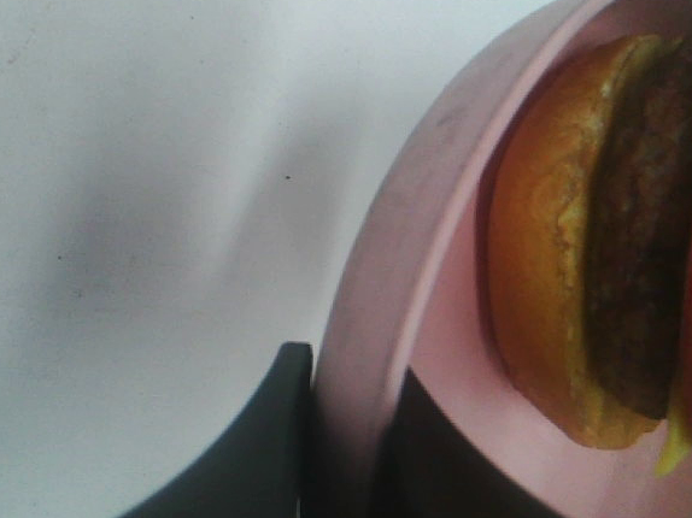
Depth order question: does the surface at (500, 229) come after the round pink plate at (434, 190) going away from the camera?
Yes.

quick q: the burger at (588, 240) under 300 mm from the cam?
Yes.

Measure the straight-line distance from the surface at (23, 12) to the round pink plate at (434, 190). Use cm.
15

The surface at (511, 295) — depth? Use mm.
133

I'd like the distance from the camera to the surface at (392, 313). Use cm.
8

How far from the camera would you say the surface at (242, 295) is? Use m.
0.23

